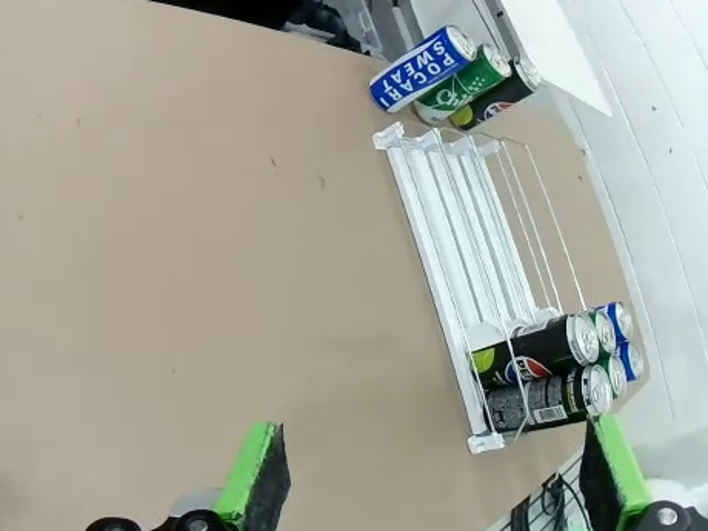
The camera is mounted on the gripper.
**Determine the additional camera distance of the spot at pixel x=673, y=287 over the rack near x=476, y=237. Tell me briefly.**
It's 113.0 cm deeper.

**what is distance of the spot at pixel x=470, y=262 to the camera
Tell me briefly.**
Maybe 68.2 cm.

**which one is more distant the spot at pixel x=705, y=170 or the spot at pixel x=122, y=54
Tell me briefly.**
Farther: the spot at pixel x=705, y=170

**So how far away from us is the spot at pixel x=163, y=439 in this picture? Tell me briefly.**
36.5 cm, roughly.

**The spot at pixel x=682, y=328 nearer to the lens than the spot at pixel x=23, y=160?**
No

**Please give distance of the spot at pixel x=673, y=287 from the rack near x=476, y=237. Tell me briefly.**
My estimate is 153.2 cm.

